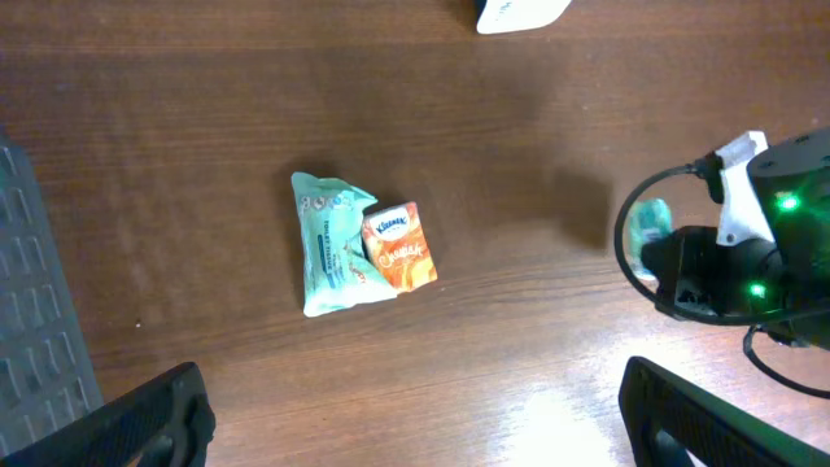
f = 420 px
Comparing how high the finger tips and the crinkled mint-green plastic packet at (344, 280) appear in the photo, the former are lower.
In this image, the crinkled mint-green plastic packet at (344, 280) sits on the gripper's left.
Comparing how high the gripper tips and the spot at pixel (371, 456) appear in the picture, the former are higher.
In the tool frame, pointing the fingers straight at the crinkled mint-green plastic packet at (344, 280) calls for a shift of 6.1 cm left and 11.9 cm down.
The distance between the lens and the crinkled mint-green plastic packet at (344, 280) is 35.5 cm.
